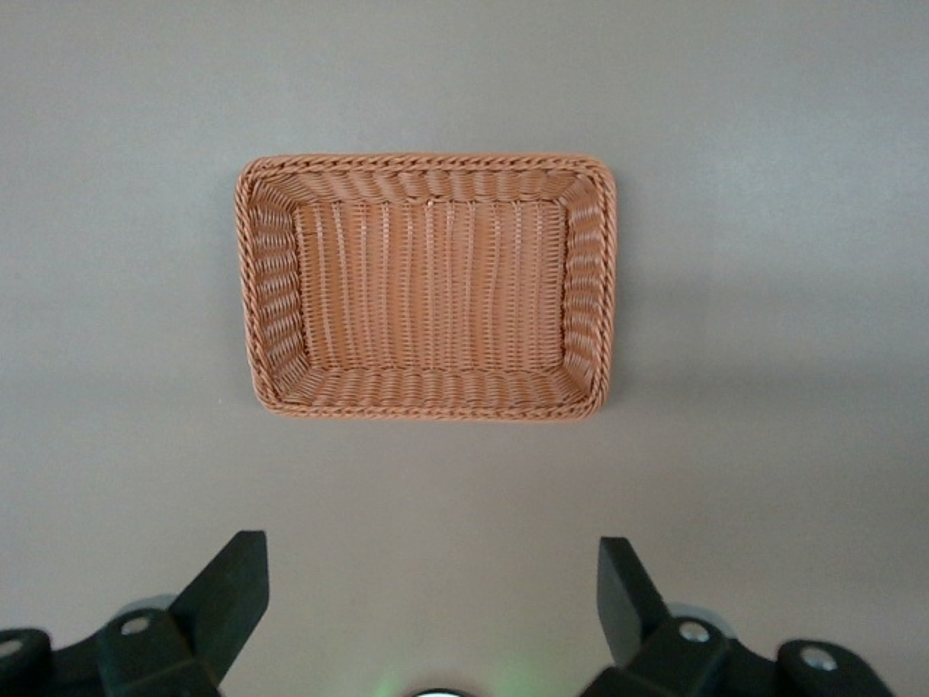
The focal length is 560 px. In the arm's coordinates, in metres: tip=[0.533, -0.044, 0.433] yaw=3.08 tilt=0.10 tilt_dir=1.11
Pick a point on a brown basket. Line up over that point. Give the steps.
Brown basket: pixel (421, 286)
Where the gripper would land: (475, 339)
Error right in the picture ≈ -0.054 m
Error up in the picture ≈ 0.057 m
Picture right, in the arm's axes = (cos(yaw), sin(yaw)) = (cos(3.08), sin(3.08)) = (-0.998, 0.062)
Picture up, in the arm's axes = (-sin(yaw), cos(yaw)) = (-0.062, -0.998)
Move = error right × picture right + error up × picture up = -0.054 × (-0.998, 0.062) + 0.057 × (-0.062, -0.998) = (0.050, -0.060) m
New position = tip + move = (0.533, -0.044) + (0.050, -0.060) = (0.583, -0.104) m
Length of the move = √(0.050² + (-0.060)²) = 0.078 m
Lined up already (within 0.02 m)? 0.078 ≥ 0.02, so no
